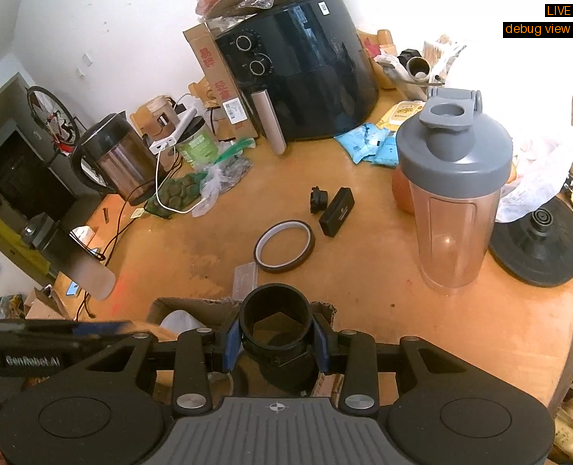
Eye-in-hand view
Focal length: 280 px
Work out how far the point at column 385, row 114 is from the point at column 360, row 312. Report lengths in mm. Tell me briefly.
Roughly 433 mm in a straight line.
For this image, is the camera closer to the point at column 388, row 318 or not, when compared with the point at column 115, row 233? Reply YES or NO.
YES
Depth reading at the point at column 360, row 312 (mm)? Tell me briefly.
Looks like 300 mm.
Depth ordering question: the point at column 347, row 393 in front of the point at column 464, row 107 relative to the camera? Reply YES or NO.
YES
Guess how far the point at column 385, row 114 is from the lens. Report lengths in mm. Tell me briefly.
Approximately 542 mm.
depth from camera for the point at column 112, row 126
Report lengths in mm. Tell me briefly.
625 mm.
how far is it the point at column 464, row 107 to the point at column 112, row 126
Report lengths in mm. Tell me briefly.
Roughly 775 mm.
